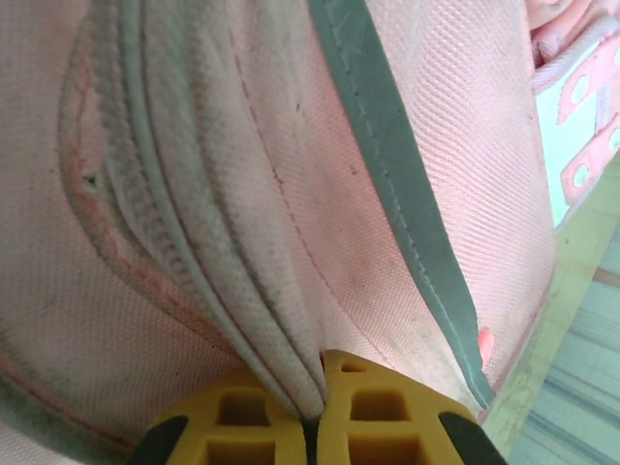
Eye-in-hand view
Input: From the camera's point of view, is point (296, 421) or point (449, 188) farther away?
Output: Of point (449, 188) and point (296, 421), the one farther from the camera is point (449, 188).
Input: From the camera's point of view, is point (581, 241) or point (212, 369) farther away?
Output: Of point (212, 369) and point (581, 241), the one farther from the camera is point (581, 241).
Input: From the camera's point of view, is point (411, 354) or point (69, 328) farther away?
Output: Of point (69, 328) and point (411, 354), the one farther from the camera is point (411, 354).
